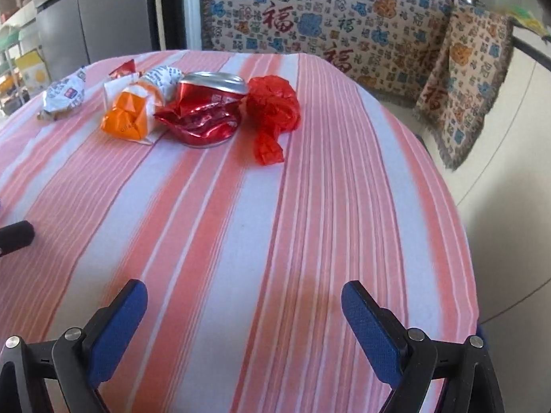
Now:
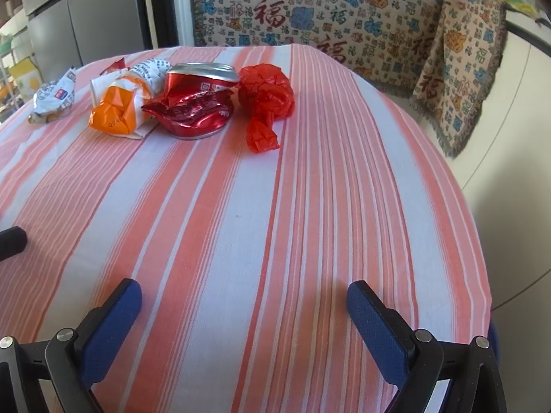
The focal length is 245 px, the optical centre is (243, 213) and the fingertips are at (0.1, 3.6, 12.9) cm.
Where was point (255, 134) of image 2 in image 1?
[262, 147]
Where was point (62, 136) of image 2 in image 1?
[72, 135]
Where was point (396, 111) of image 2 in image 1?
[397, 125]
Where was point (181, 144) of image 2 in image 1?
[190, 152]
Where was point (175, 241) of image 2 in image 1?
[184, 247]
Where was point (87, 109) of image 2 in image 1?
[97, 110]
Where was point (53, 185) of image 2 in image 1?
[64, 185]
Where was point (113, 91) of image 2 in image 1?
[125, 96]
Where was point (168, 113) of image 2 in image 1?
[179, 122]
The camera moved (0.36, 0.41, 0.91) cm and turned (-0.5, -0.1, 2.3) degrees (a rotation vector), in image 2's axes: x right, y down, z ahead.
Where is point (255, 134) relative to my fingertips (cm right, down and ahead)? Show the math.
In image 1: (262, 147)
Lens distortion: small
Without the rotation = (262, 147) rotated by (0.5, 0.1, -2.3) degrees = (260, 144)
Shift in y = 144 - 134 = 10 px
Pixels from centre = 144 - 213 = -69 px
Depth = (focal length * move down - pixels from centre * move ahead) / shift = (245 * 0.41 - (-69) * 0.91) / 10 = (100.45 - (-62.79)) / 10 = 163.24 / 10 = 16.3 cm
Right of the camera = (x - centre x) * depth / focal length = (255 - 243) * 16.3 / 245 = 0.8 cm
Down from the camera = (y - centre y) * depth / focal length = (134 - 213) * 16.3 / 245 = -5.3 cm
Offset = (right, down, depth) - fingertips = (0.8, -5.3, 16.3) - (0.1, 3.6, 12.9) = (0.7, -8.9, 3.4) cm
Between the fingers? no
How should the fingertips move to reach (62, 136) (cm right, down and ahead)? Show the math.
In image 1: (72, 135)
Lens distortion: too large to triangulate
Estimated depth ~ 19.6 cm
Right of the camera ~ -19.0 cm
Down from the camera ~ -8.1 cm
Offset = (right, down, depth) - fingertips = (-19.0, -8.1, 19.6) - (0.1, 3.6, 12.9) = (-19.1, -11.7, 6.7) cm
Between the fingers? no
